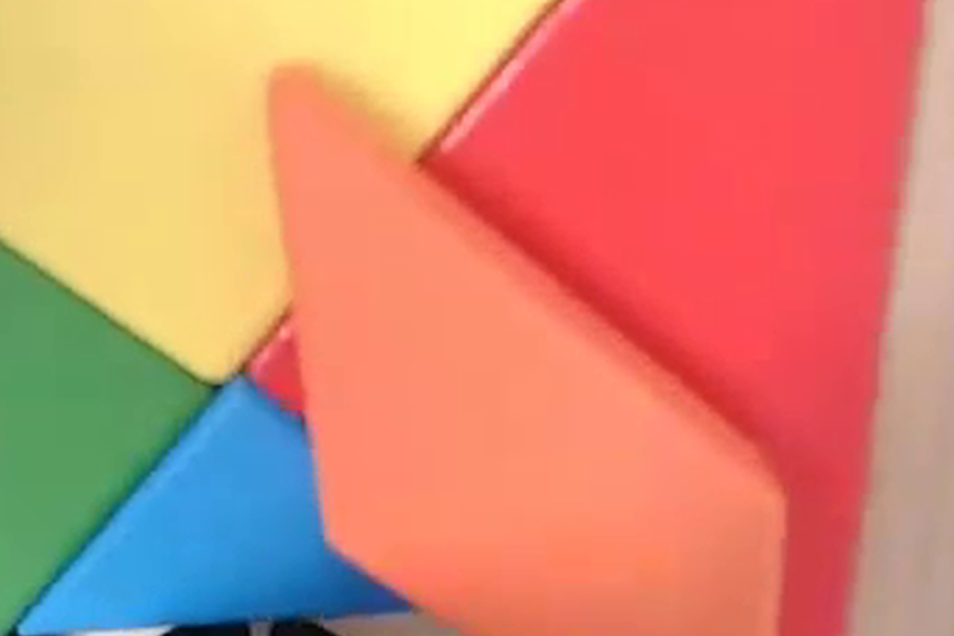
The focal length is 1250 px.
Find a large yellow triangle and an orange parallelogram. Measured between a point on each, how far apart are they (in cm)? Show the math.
Large yellow triangle: pixel (129, 4), depth ≈ 8.7 cm
Orange parallelogram: pixel (506, 450), depth ≈ 9.7 cm
Offset in the image plane ≈ 4.1 cm
Depth offset = 9.7 - 8.7 = 1.0 cm
Straight-line distance = √(offset in the image plane² + depth offset²) = √(4.1² + 1.0²) = 4.2 cm
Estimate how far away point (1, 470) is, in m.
0.106
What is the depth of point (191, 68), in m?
0.089
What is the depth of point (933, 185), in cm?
9.2
